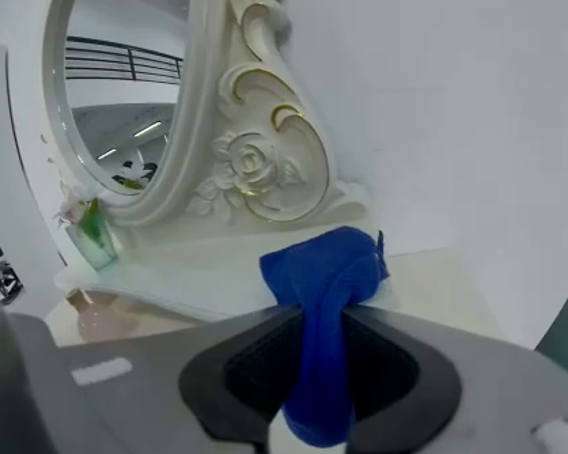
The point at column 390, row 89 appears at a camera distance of 16.9 centimetres.
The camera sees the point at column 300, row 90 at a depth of 17.3 centimetres.
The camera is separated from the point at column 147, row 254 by 35.2 centimetres.
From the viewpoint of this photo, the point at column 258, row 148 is 21.0 centimetres away.
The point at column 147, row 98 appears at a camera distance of 26.0 centimetres.
